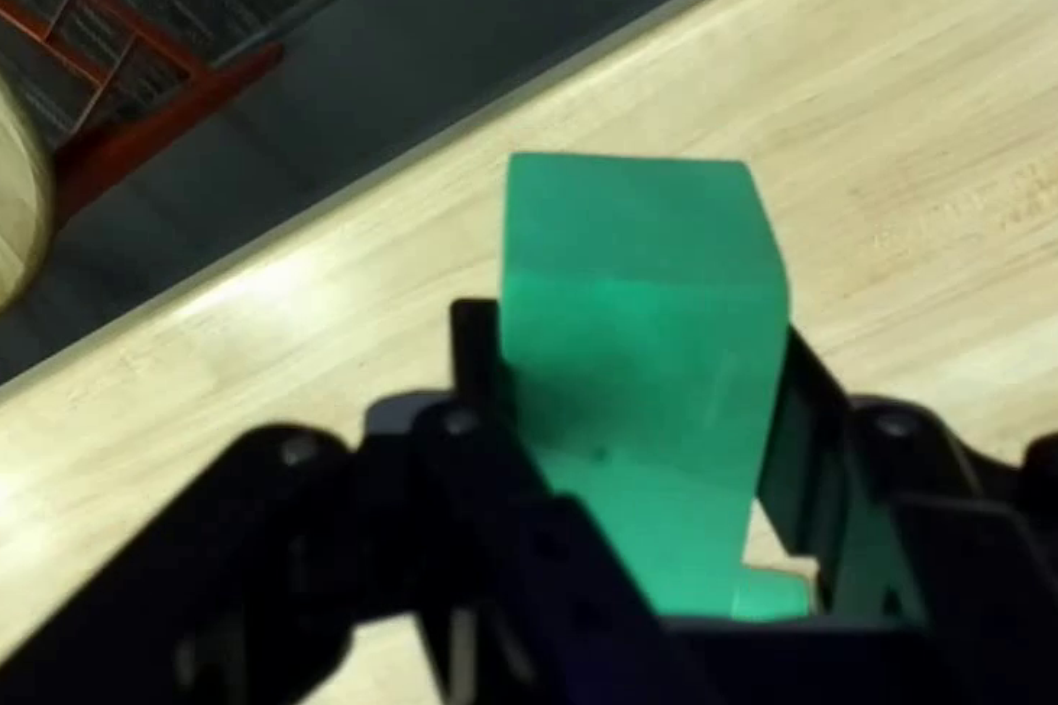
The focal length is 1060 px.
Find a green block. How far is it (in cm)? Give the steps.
Position in the image: (641, 309)
Edge pixels: (515, 380), (775, 391)
Apparent size = sqrt((775 - 515)**2 + (391 - 380)**2) = 260 px
Physical size ~ 3.5 cm
Depth = focal length * physical size / apparent size = 1060 * 3.5 / 260 = 14.3 cm
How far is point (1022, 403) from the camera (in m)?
0.51
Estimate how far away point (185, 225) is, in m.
1.64
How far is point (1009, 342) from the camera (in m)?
0.50
